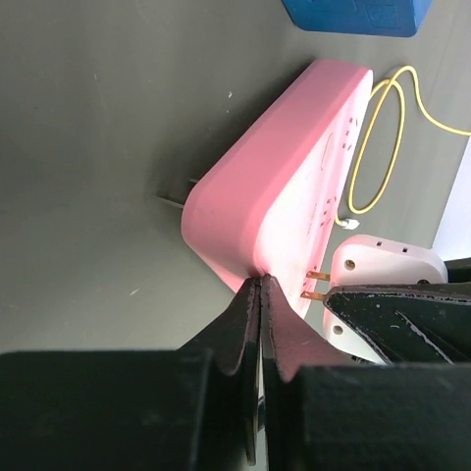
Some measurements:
Prompt: gripper pushed 0.07 m where it points... still short of the white plug at [348, 225]?
Response: yes

Prompt: What's the fingertip-to-target distance if the target is the blue cube socket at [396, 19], in m? No need to be exact.
Response: approx 0.12 m

Prompt: Sideways move to line up with the white plug at [348, 225], please. In m, please. No need to be exact.
Response: My estimate is 0.07 m to the right.

